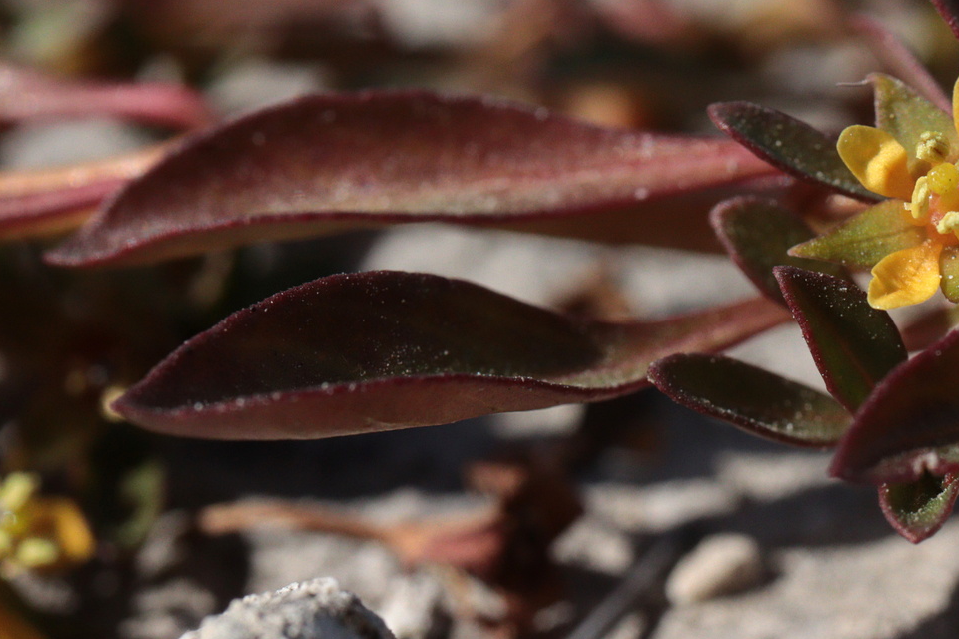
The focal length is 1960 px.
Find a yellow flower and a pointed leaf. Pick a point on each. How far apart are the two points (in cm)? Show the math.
Yellow flower: pixel (952, 193), depth ≈ 6.7 cm
Pointed leaf: pixel (390, 174), depth ≈ 7.7 cm
Offset in the image plane ≈ 2.1 cm
Depth offset = 7.7 - 6.7 = 1.0 cm
Straight-line distance = √(offset in the image plane² + depth offset²) = √(2.1² + 1.0²) = 2.3 cm
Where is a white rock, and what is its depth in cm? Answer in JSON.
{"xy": [715, 569], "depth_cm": 8.2}
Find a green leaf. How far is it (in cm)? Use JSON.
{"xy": [404, 361], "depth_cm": 6.8}
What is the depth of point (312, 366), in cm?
6.7
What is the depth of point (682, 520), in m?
0.088
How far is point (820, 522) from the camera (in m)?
0.086
